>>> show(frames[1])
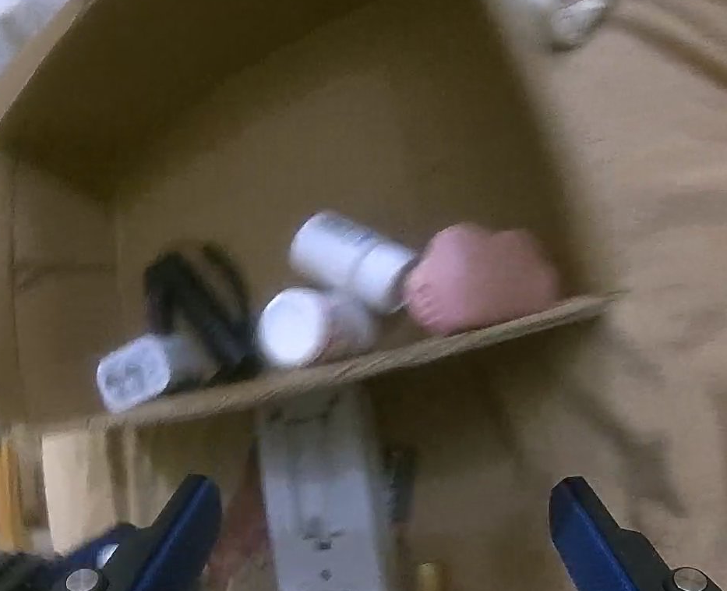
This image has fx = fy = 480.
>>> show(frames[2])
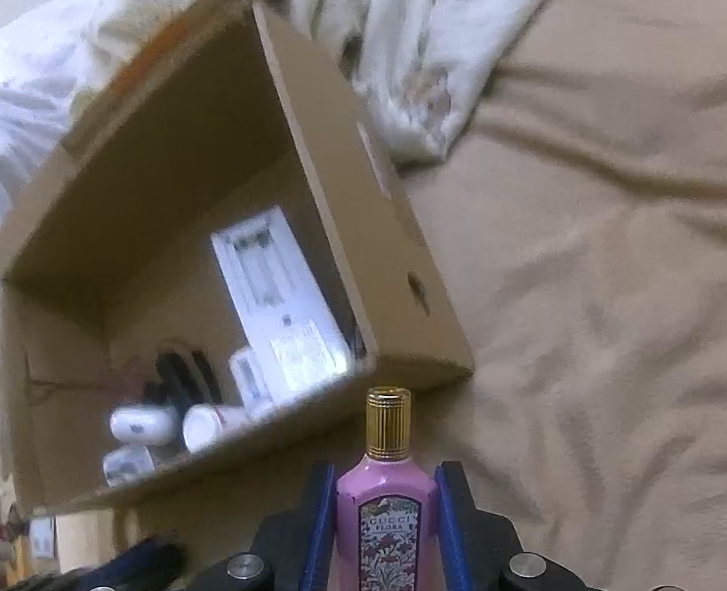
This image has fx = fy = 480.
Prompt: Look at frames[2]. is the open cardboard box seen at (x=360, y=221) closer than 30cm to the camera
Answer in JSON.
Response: {"result": true}

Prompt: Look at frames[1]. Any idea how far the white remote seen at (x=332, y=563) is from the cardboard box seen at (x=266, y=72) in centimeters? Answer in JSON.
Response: {"result_cm": 23.8}

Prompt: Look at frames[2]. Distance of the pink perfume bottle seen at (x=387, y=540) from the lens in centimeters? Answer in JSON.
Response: {"result_cm": 10.0}

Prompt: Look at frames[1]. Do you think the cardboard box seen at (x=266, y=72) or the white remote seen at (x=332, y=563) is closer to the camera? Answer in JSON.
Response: {"result": "white remote"}

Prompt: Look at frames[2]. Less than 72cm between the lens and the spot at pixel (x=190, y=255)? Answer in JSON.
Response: {"result": true}

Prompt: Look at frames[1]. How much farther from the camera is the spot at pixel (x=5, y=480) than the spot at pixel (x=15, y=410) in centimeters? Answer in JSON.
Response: {"result_cm": 87.0}

